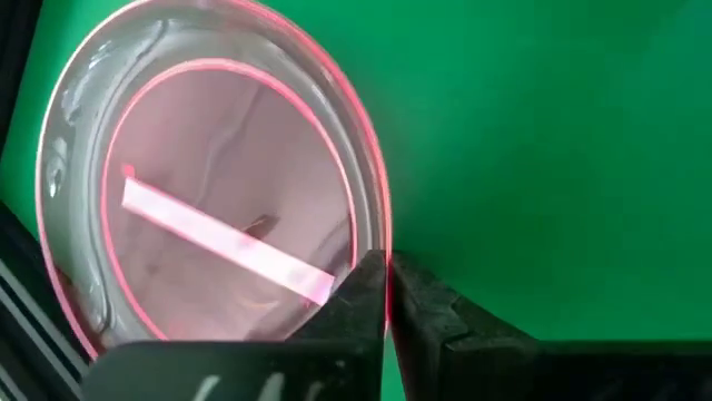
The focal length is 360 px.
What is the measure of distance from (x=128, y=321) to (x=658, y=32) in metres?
0.210

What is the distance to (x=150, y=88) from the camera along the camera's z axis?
0.143m

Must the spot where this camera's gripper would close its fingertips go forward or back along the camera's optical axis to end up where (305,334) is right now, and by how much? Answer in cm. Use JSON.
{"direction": "back", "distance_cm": 5.1}

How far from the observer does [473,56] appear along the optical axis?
0.102 meters

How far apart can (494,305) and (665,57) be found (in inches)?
3.03

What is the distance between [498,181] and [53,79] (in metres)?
0.209

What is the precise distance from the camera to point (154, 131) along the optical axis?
0.145 m

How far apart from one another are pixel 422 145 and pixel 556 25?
0.154 ft

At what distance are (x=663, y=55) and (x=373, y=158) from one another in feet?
0.257

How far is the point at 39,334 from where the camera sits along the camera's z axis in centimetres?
18.4

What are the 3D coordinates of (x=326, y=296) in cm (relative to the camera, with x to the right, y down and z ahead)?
(-1.1, 3.2, 12.3)

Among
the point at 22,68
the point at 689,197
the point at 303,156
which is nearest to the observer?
the point at 689,197

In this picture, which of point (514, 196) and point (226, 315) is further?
point (226, 315)

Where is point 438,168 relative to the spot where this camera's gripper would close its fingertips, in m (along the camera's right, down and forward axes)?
(0.014, -0.030, 0.000)

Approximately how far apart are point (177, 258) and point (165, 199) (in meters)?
0.025

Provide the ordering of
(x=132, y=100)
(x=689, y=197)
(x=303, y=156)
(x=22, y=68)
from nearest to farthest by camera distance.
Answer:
(x=689, y=197)
(x=303, y=156)
(x=132, y=100)
(x=22, y=68)

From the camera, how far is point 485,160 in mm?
104

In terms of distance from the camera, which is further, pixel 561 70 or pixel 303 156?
pixel 303 156

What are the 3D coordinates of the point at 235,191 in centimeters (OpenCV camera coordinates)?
(-4.6, -0.5, 13.3)

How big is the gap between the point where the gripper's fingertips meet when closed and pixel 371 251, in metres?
0.012

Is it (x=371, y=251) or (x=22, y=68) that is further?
(x=22, y=68)

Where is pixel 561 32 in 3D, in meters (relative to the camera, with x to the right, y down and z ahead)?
(0.053, -0.045, 0.093)

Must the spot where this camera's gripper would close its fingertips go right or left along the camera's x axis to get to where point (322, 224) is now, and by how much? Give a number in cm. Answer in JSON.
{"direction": "left", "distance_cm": 2.3}

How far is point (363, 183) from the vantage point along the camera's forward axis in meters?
0.117

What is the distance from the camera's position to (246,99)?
12.8 centimetres

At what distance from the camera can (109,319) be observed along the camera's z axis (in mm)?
161

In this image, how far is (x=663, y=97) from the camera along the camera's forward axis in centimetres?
8.7
